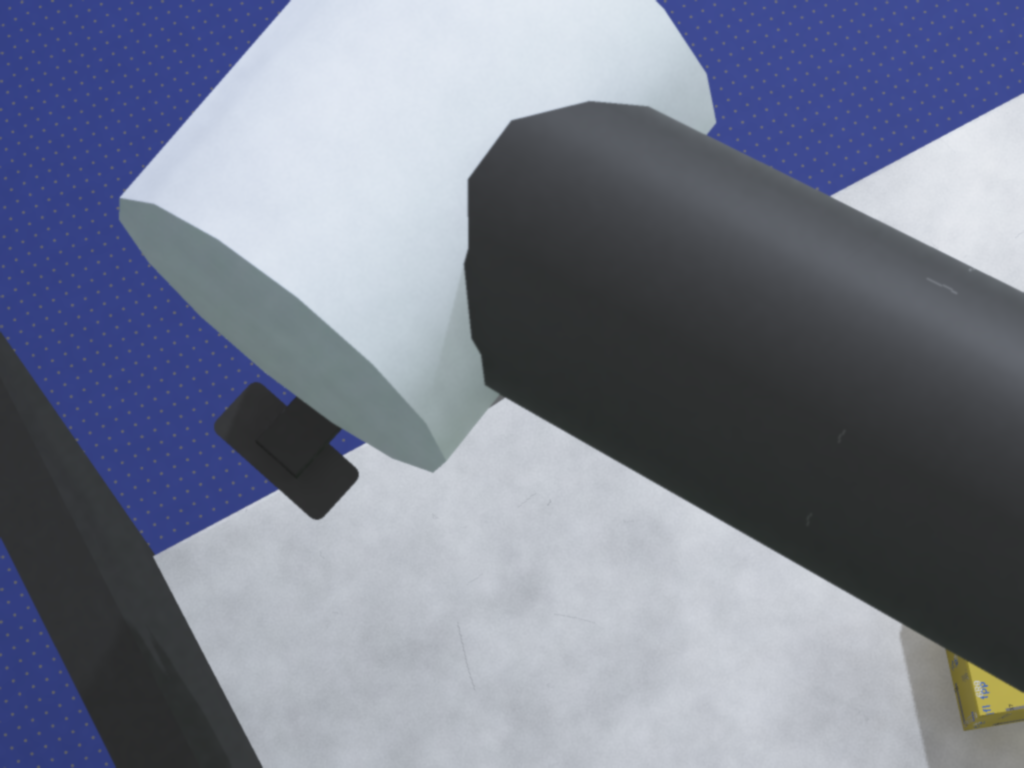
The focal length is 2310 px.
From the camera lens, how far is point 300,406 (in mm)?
702

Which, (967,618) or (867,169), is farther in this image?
(867,169)

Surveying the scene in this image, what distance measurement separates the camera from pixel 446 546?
1.07 m

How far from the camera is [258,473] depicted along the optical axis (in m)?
1.72

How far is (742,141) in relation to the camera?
1.79 metres

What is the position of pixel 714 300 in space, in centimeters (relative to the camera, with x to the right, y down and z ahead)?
(4.3, -1.8, 49.2)

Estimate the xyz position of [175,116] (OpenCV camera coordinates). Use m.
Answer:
(-0.263, -0.209, 1.807)

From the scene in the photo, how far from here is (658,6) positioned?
1.747 feet

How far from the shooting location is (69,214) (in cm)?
178.3

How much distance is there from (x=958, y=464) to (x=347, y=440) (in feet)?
4.19

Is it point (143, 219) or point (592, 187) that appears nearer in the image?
point (592, 187)

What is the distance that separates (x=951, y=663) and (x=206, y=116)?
605 millimetres

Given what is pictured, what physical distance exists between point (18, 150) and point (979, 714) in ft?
3.41

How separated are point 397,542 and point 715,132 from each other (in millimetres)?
803

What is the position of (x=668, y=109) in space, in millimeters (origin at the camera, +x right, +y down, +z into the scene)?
(37, -64, 542)

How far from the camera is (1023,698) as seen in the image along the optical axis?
1007mm

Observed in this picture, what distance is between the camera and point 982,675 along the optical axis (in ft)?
3.32

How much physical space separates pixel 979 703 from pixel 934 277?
553 mm

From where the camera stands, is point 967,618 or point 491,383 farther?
point 491,383

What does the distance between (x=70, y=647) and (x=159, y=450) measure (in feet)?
3.61

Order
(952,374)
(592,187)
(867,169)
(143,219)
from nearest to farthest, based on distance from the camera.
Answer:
(952,374)
(592,187)
(143,219)
(867,169)

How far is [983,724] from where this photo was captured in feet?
3.38

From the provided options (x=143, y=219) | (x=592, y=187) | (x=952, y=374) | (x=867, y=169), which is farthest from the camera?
(x=867, y=169)
